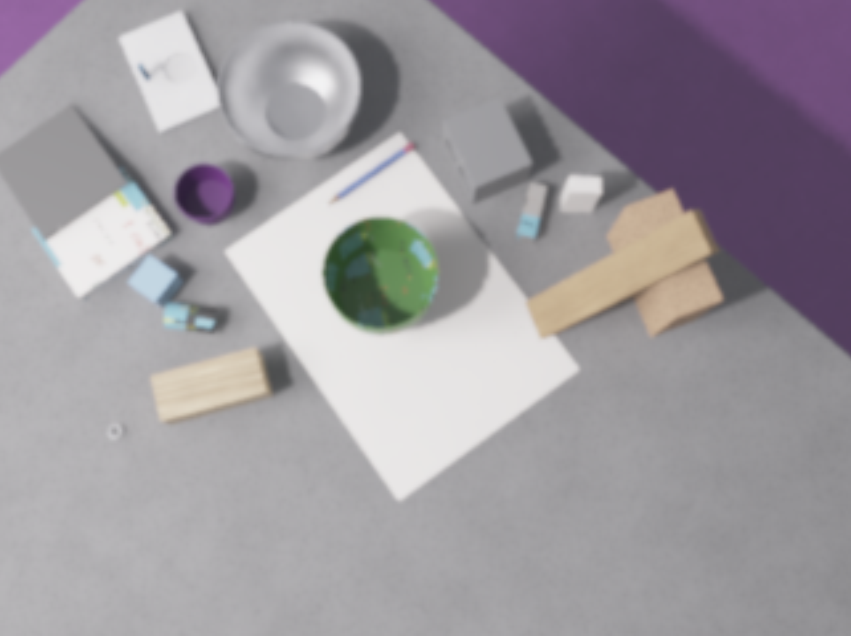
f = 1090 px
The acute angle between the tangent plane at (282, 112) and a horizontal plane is 0 deg.
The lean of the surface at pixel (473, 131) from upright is 90 deg.
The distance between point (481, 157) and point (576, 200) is 105 mm.
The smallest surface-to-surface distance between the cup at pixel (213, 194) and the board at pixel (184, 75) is 64 mm.
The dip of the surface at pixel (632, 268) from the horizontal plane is 48 deg.
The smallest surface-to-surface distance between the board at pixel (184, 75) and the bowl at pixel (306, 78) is 20 mm.
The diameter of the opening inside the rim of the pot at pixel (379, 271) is 108 mm.
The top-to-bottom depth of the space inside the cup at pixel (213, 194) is 40 mm.
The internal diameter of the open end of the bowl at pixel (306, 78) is 140 mm.
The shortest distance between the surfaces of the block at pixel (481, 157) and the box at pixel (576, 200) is 39 mm.
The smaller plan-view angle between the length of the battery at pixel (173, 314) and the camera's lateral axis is 7 deg.
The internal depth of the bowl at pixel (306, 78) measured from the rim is 65 mm.
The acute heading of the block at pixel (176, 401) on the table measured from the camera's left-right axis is 16 deg.
